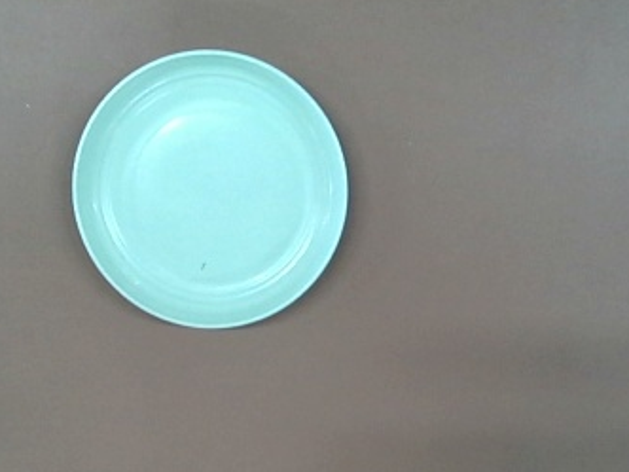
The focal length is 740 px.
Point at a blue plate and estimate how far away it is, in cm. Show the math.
Pixel: (211, 171)
Opposite edges: (210, 52), (210, 326)
Size in pixels = 326 - 52 = 274 px
Real size ≈ 19.8 cm
Depth = focal length * real size / size in pixels = 740 * 19.8 / 274 = 53.5 cm
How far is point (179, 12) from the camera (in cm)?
52.4
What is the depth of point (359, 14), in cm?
52.4
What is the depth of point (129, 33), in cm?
52.8
